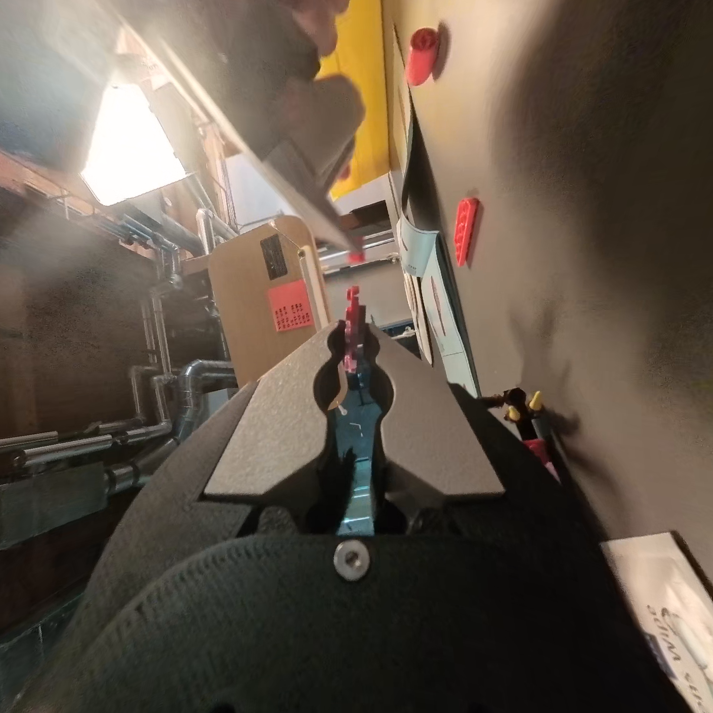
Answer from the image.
> Which of the two, point (x=602, y=608) or point (x=586, y=353), is further from the camera?
Point (x=586, y=353)
> Which of the two, point (x=290, y=296) or point (x=62, y=7), is further from the camera?
Point (x=290, y=296)
> Which of the two, point (x=259, y=347) or point (x=608, y=404), is further from the camera?
Point (x=259, y=347)
> Find the distance between point (x=391, y=290) and the camera. A rough figure will do.
167 inches
